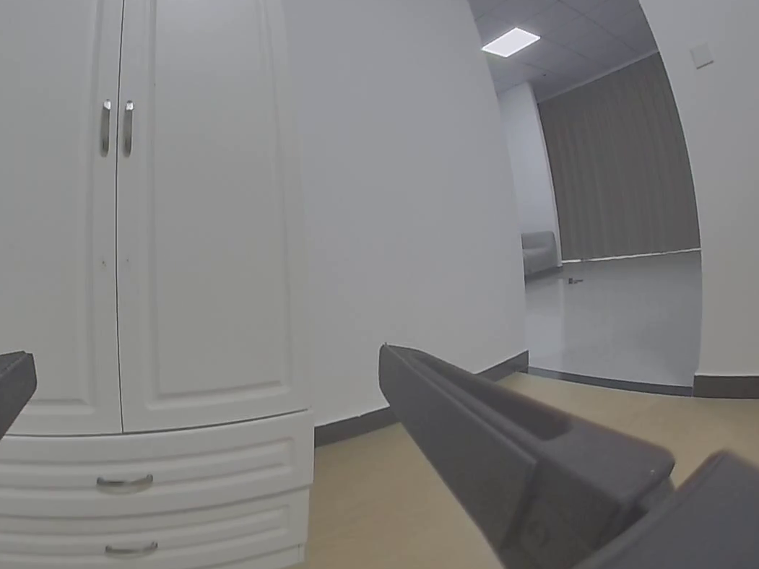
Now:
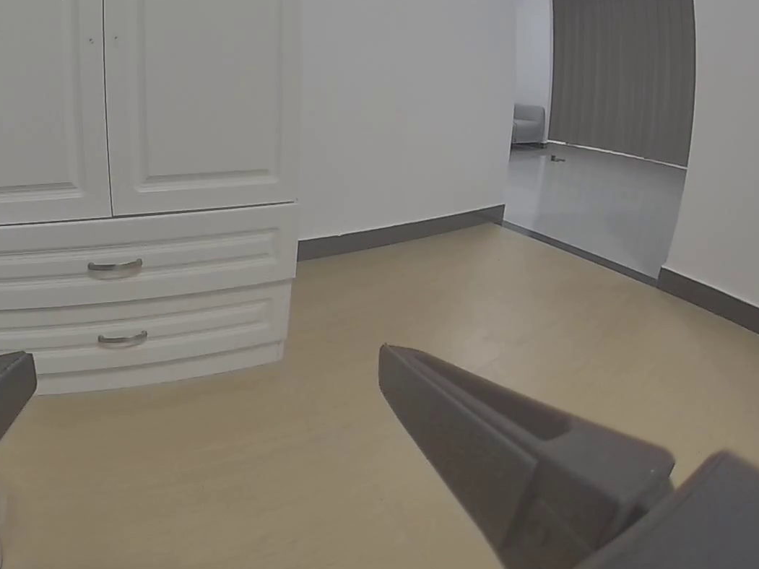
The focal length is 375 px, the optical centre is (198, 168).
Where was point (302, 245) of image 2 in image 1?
[318, 432]
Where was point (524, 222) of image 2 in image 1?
[552, 364]
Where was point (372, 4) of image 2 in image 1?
[371, 181]
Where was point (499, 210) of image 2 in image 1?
[523, 358]
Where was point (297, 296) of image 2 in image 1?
[316, 496]
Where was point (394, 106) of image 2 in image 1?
[403, 277]
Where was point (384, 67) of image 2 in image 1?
[389, 240]
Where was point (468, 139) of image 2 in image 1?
[480, 294]
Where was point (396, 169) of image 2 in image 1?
[412, 339]
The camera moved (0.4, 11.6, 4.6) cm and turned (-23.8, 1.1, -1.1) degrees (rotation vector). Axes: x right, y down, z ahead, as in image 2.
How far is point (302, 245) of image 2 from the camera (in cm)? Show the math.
In image 1: (318, 432)
Lens distortion: too large to triangulate
Estimated depth ≈ 149.1 cm
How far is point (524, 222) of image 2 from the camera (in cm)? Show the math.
In image 1: (552, 364)
Lens distortion: too large to triangulate
Estimated depth ≈ 173.1 cm
